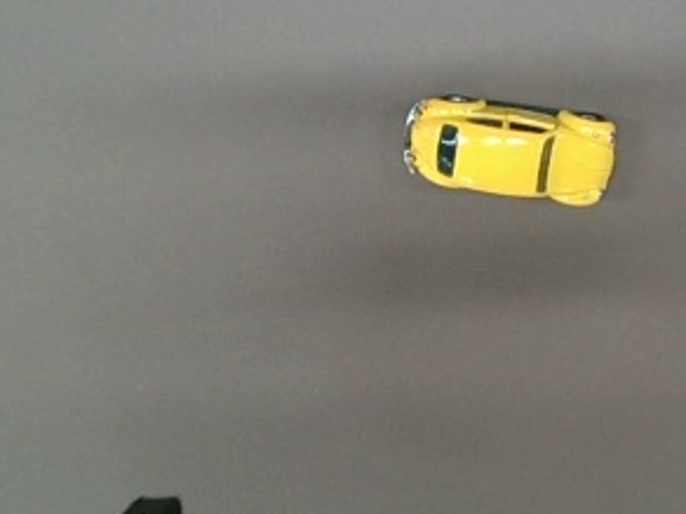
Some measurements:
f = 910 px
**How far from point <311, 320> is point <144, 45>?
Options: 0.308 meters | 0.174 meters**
0.174 meters

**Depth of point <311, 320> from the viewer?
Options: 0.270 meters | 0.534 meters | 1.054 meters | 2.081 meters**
0.534 meters

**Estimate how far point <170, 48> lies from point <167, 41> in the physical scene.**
0.004 meters

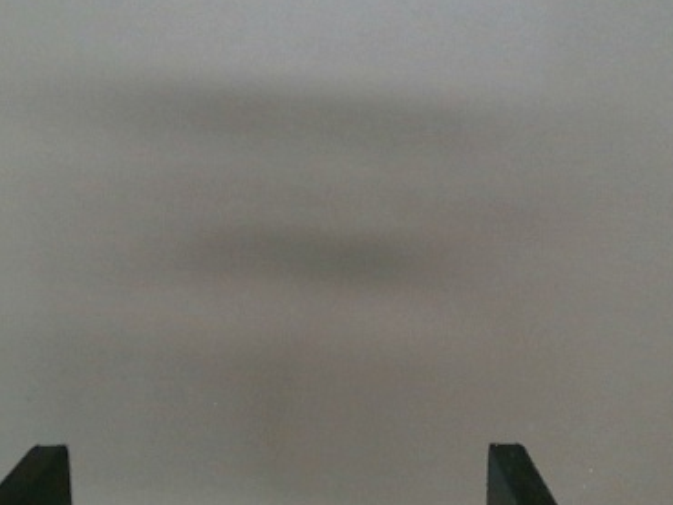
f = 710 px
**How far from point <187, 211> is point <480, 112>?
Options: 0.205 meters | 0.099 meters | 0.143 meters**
0.205 meters

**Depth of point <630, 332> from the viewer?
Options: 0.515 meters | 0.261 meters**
0.515 meters

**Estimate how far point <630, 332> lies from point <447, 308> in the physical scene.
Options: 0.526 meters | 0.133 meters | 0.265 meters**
0.133 meters

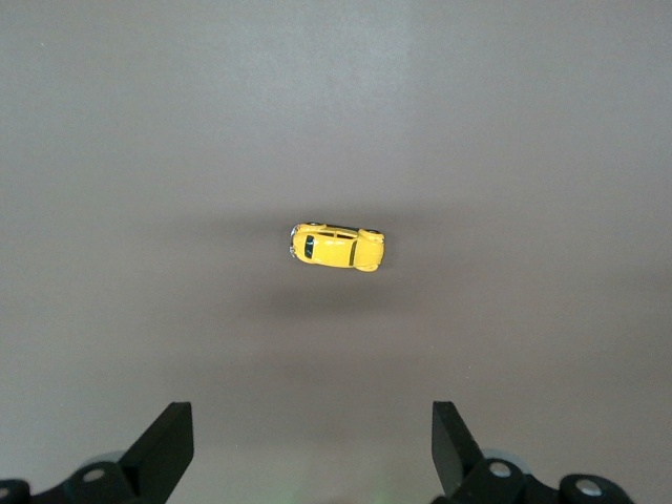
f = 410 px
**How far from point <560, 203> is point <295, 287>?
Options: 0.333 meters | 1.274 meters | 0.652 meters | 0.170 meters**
0.333 meters

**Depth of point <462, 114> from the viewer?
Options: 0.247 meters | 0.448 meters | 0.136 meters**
0.448 meters

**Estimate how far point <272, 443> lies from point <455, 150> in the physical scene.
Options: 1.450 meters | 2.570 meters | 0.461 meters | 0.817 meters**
0.461 meters

